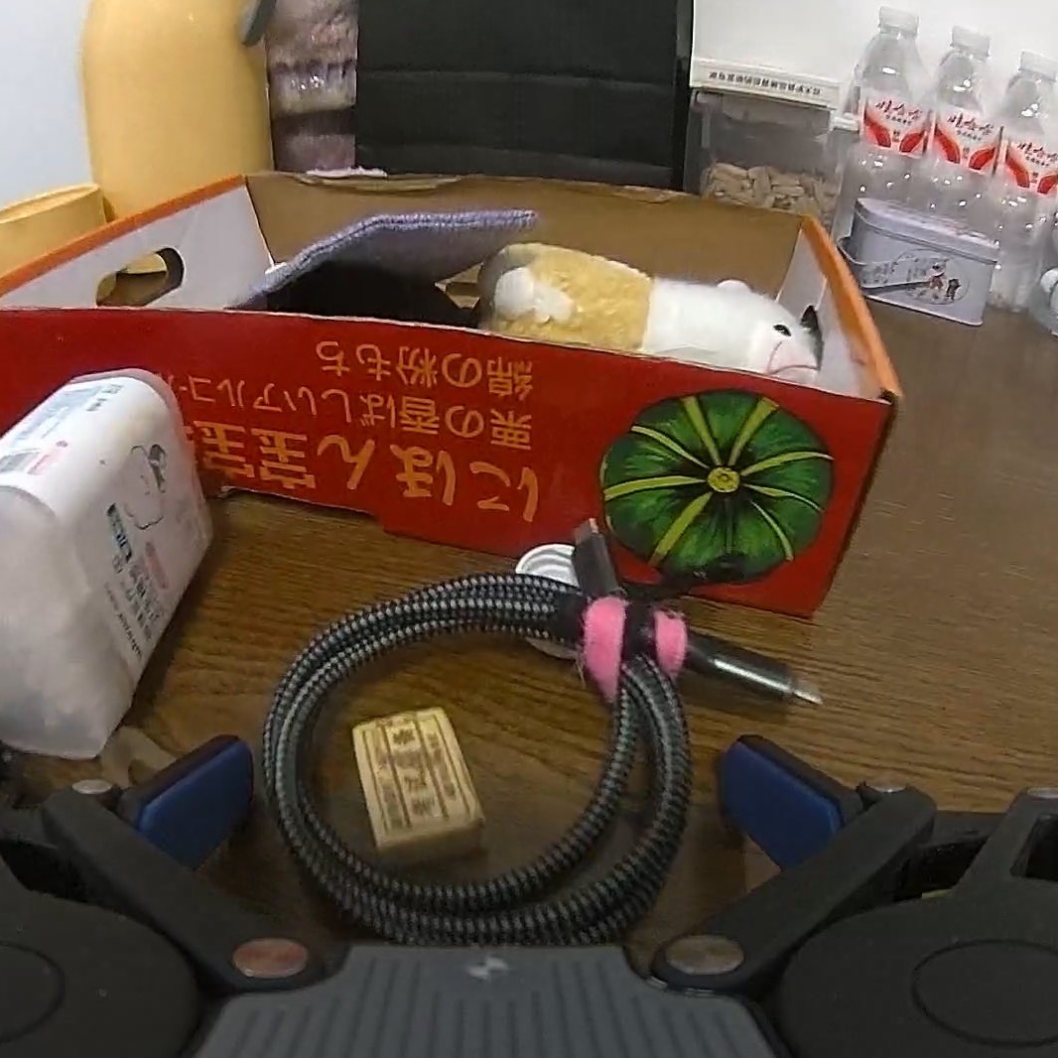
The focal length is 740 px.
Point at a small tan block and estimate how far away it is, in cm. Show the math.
Location: (417, 783)
Edge pixels: (364, 799), (470, 774)
Apparent span = √((470 − 364)² + (799 − 774)²) = 109 px
Physical span ≈ 2.2 cm
Depth = focal length × physical span ÷ apparent span = 740 × 2.2 ÷ 109 = 14.9 cm
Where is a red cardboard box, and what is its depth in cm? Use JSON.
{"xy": [395, 454], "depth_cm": 20.2}
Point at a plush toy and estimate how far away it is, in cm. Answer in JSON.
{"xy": [643, 305], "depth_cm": 22.9}
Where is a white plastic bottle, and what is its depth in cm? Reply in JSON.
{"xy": [67, 553], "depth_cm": 13.7}
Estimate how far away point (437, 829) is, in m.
0.136
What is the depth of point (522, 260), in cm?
24.1
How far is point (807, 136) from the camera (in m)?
0.406
